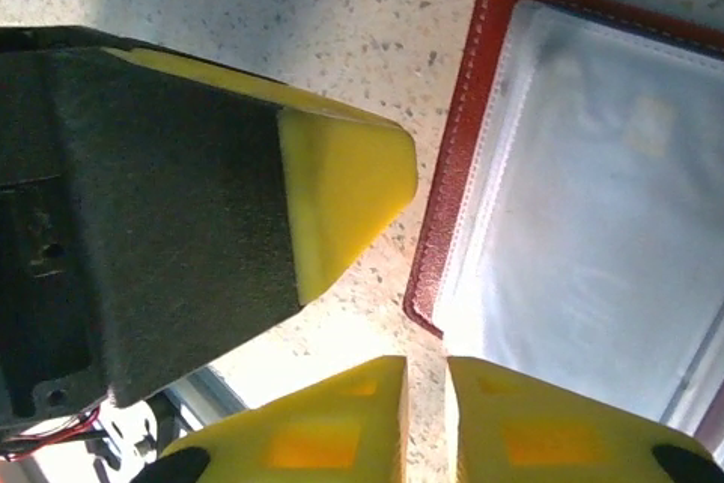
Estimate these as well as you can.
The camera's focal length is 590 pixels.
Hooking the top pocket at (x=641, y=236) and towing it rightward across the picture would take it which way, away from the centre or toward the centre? away from the centre
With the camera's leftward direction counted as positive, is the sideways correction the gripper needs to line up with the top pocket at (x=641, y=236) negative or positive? negative
